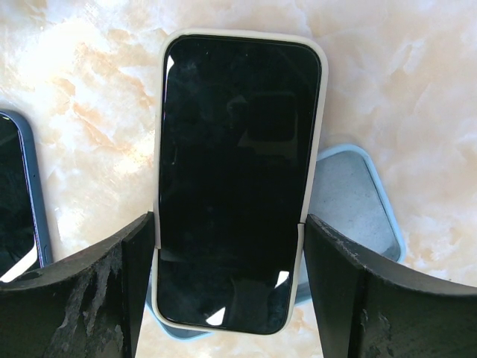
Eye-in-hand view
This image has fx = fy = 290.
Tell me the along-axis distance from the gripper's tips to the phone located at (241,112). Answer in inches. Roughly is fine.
Approx. 1 inch.
